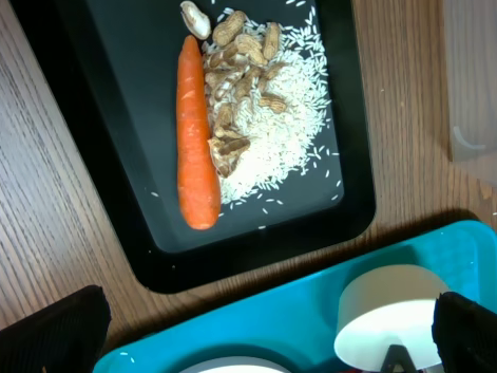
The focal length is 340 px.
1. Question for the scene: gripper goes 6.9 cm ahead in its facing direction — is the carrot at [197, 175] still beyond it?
Yes
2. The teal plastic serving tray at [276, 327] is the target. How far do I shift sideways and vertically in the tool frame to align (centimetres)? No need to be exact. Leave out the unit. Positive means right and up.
(1, -20)
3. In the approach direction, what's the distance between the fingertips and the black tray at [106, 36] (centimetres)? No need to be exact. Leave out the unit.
17
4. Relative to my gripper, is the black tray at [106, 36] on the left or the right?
left
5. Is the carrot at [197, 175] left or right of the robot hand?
left
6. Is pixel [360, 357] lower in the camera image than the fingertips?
Yes
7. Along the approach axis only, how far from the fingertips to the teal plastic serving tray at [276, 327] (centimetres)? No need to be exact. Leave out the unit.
17
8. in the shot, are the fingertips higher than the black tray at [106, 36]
No
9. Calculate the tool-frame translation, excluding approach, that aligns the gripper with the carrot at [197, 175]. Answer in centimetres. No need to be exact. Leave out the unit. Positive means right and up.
(-5, -3)
